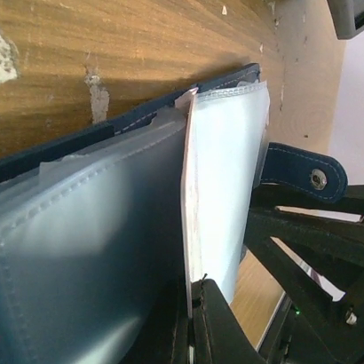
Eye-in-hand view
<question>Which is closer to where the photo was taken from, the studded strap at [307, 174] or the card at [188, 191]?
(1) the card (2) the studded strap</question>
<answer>(1)</answer>
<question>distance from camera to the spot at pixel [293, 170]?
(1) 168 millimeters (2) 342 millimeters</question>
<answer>(1)</answer>
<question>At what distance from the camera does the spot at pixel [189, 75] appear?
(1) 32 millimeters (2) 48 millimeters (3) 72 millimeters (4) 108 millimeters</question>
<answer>(4)</answer>
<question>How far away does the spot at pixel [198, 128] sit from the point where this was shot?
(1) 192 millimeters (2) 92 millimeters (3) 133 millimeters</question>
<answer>(2)</answer>
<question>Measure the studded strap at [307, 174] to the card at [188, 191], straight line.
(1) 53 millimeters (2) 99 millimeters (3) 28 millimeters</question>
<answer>(2)</answer>
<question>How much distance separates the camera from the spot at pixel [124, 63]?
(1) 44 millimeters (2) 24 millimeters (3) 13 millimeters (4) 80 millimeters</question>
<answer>(4)</answer>
